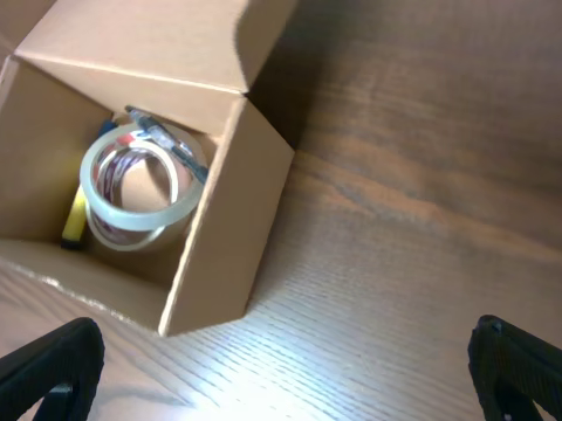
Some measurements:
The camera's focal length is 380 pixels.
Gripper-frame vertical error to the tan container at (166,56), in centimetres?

6.0 centimetres up

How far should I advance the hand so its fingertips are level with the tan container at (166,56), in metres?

0.174 metres

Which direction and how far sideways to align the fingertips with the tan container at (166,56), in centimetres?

7.1 centimetres to the left

